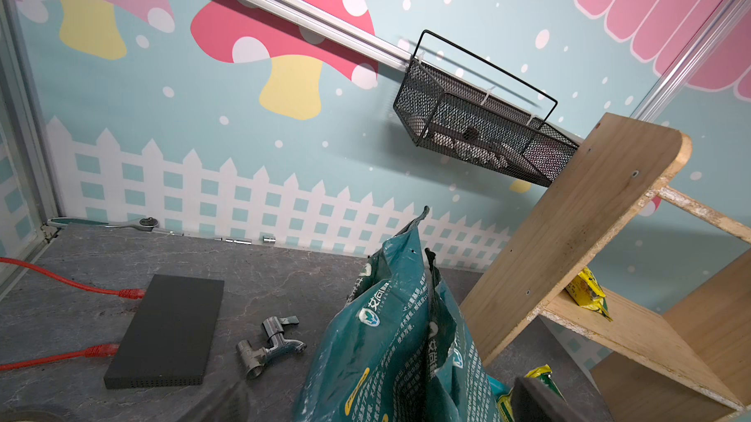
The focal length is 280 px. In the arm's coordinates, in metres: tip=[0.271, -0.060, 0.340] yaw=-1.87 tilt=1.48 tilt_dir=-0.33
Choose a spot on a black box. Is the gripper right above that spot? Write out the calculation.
Black box: pixel (167, 329)
Spot straight below the gripper: below the image
Offset right in the image ≈ -0.200 m
Offset up in the image ≈ 0.207 m
Image right, in the arm's axes = (cos(yaw), sin(yaw)) = (cos(-1.87), sin(-1.87)) = (-0.295, -0.956)
Image up, in the arm's axes = (-sin(yaw), cos(yaw)) = (0.956, -0.295)
Move = offset right × image right + offset up × image up = -0.200 × (-0.295, -0.956) + 0.207 × (0.956, -0.295) = (0.257, 0.130) m
Goal = tip + move = (0.271, -0.060) + (0.257, 0.130) = (0.528, 0.070) m
Distance to move = √(0.257² + 0.130²) = 0.288 m
Lined up (within 0.02 m)? 0.288 ≥ 0.02, so no
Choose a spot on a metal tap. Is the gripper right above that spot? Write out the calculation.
Metal tap: pixel (269, 346)
Spot straight below the gripper: below the image
Offset right in the image ≈ -0.065 m
Offset up in the image ≈ 0.236 m
Image right, in the arm's axes = (cos(yaw), sin(yaw)) = (cos(-1.87), sin(-1.87)) = (-0.295, -0.956)
Image up, in the arm's axes = (-sin(yaw), cos(yaw)) = (0.956, -0.295)
Move = offset right × image right + offset up × image up = -0.065 × (-0.295, -0.956) + 0.236 × (0.956, -0.295) = (0.245, -0.007) m
Goal = tip + move = (0.271, -0.060) + (0.245, -0.007) = (0.516, -0.067) m
Distance to move = √(0.245² + (-0.007)²) = 0.245 m
Lined up (within 0.02 m)? 0.245 ≥ 0.02, so no
